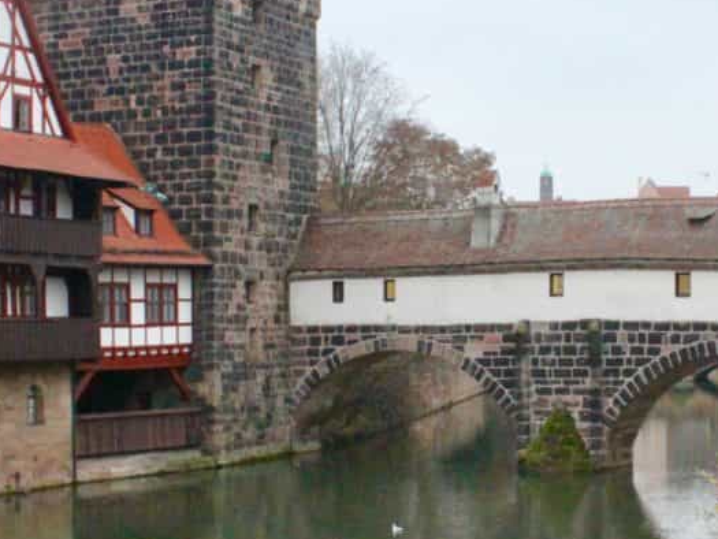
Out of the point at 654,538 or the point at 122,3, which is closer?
the point at 654,538

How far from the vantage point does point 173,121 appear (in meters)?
29.1

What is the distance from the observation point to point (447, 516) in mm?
22869

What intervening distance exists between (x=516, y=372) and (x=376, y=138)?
63.4ft

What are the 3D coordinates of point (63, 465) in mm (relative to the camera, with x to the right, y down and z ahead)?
(-4592, 3079, 25540)

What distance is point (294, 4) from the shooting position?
30507mm

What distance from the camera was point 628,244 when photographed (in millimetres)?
26832

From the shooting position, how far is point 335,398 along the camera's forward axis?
32356 mm

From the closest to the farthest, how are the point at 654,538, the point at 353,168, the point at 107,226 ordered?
the point at 654,538 < the point at 107,226 < the point at 353,168

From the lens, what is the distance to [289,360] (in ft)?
100

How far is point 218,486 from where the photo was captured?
2635cm

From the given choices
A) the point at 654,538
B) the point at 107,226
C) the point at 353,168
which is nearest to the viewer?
the point at 654,538

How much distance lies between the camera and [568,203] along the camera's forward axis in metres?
28.6

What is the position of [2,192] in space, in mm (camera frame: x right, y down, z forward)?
(-5244, -1149, 24171)

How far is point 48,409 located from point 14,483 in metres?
1.35

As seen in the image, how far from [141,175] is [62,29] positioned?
10.8 ft

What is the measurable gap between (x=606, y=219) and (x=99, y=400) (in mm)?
9683

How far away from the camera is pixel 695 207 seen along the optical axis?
26.5 meters

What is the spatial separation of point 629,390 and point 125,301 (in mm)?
8758

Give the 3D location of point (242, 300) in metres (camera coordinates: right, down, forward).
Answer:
(-2.10, 0.56, 29.46)

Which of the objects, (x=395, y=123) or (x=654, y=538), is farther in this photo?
(x=395, y=123)

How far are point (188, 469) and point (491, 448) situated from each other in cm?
701

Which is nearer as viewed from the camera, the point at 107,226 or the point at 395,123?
the point at 107,226
